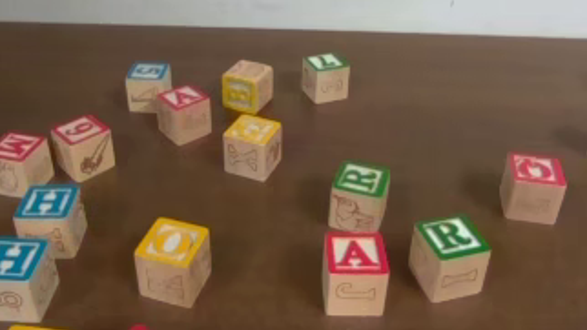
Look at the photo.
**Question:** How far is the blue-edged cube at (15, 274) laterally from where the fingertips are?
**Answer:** 0.125 meters to the left

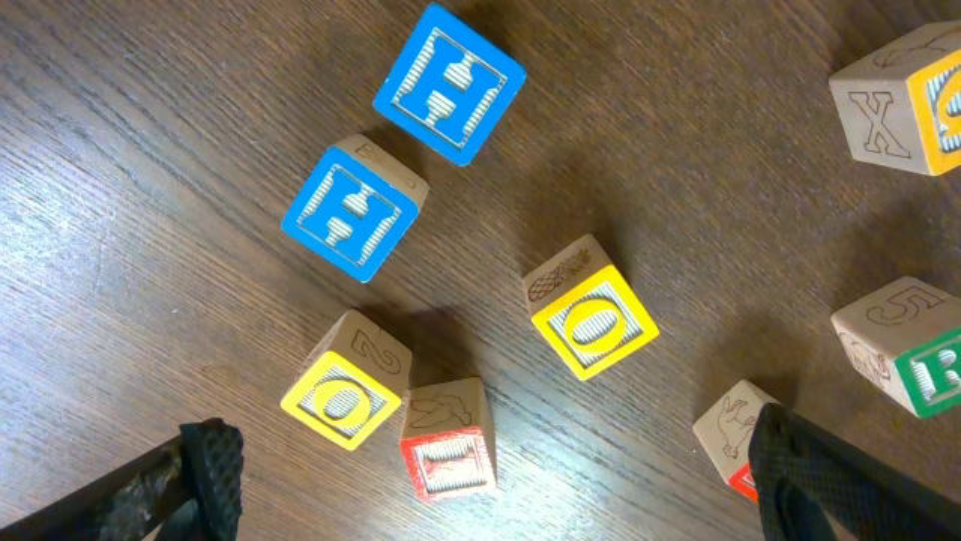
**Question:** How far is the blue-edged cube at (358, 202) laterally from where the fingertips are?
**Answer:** 0.034 meters to the left

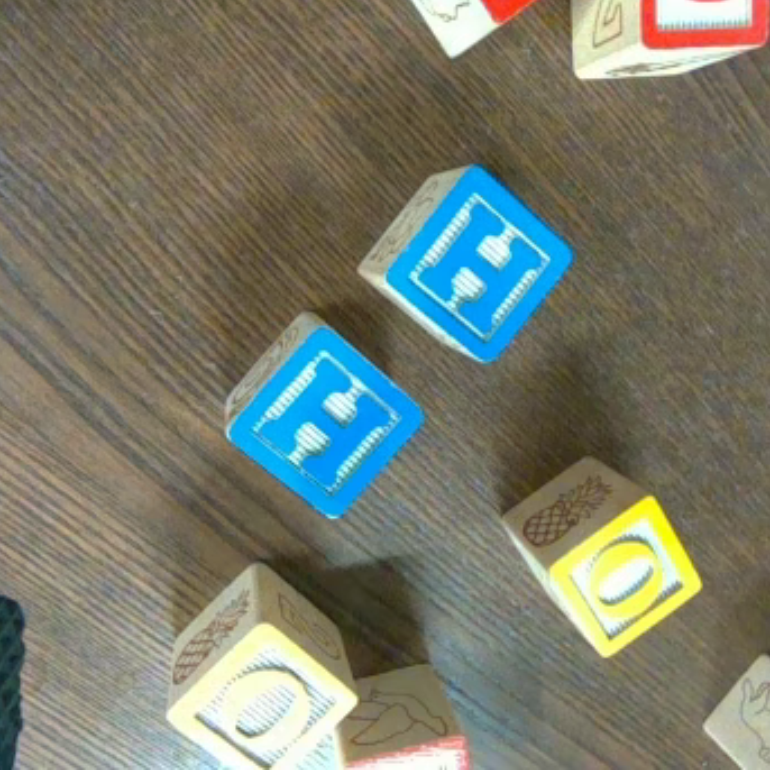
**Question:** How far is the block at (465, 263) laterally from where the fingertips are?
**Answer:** 0.018 meters to the right

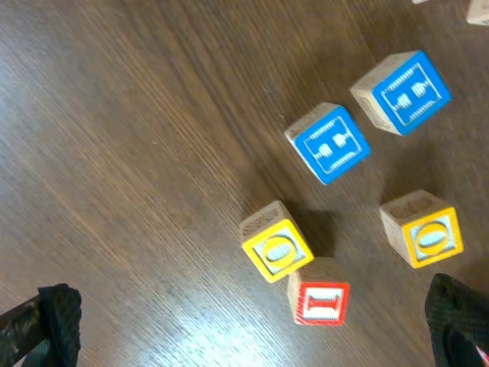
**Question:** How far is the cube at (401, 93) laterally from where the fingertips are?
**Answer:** 0.078 meters to the right

